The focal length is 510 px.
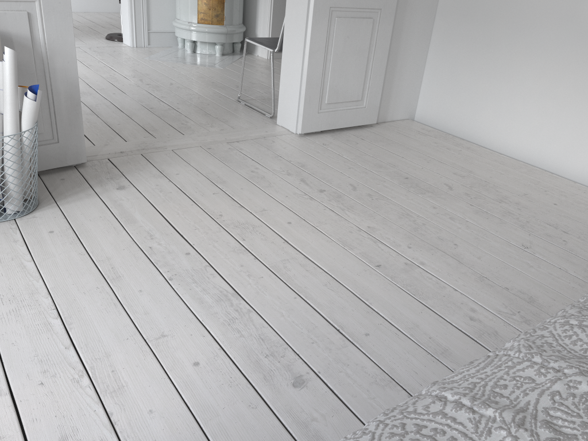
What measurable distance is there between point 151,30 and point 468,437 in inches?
224

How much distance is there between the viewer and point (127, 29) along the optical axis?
539cm

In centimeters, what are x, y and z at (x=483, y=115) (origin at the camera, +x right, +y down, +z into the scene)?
(128, -69, 342)

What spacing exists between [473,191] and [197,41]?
12.3 ft

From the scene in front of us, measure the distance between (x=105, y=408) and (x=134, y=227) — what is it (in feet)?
3.01

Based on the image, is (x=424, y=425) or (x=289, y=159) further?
(x=289, y=159)

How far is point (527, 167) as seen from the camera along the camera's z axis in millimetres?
3105

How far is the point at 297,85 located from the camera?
3159mm

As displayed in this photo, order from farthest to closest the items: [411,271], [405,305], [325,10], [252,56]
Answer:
[252,56] > [325,10] > [411,271] > [405,305]

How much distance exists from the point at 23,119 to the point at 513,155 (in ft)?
9.22

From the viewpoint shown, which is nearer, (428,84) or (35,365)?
(35,365)

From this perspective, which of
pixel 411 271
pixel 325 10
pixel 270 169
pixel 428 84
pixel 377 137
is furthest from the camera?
pixel 428 84

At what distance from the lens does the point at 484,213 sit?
8.05 feet

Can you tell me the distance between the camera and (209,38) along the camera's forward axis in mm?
5248

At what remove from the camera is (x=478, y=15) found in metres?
3.31

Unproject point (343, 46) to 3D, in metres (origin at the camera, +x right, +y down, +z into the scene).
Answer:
(0.30, -1.05, 3.12)

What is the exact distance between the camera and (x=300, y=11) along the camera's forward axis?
299 cm

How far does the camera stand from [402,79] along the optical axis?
3.65m

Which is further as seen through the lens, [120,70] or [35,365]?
[120,70]

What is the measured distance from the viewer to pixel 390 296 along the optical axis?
1.76m

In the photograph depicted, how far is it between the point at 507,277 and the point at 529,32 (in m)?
1.85

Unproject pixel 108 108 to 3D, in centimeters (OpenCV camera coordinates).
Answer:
(-124, -73, 340)

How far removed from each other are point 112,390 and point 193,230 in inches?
33.7
